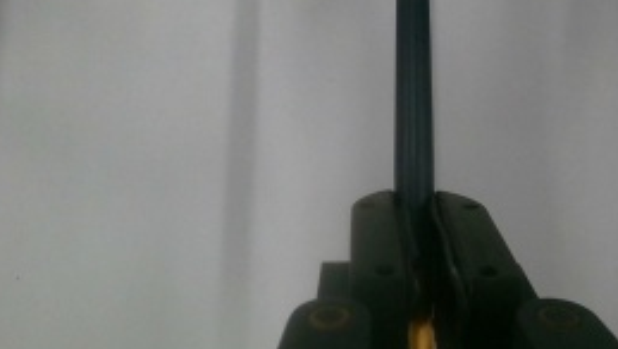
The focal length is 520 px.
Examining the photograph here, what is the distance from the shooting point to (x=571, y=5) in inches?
6.89

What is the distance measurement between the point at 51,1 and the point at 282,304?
0.399ft

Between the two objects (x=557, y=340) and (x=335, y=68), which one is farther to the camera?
(x=335, y=68)

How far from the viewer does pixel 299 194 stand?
16.9cm

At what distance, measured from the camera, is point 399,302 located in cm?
7.0

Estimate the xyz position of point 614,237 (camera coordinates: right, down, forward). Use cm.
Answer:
(10.4, 2.1, 16.6)

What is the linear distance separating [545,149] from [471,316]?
0.12 meters

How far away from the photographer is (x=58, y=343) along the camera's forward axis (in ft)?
0.54

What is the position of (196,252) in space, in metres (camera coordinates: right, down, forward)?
(-0.035, 0.025, 0.168)

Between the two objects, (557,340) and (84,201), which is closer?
(557,340)

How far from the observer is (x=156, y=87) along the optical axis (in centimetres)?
17.4

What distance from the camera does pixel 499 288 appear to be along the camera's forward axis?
0.219 feet

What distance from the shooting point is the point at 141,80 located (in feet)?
0.57

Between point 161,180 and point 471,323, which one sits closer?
point 471,323

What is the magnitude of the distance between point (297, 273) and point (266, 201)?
25 mm

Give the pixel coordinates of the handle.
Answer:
(411, 60)

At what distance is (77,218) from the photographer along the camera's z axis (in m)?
0.17

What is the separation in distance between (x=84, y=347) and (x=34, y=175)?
0.06 m
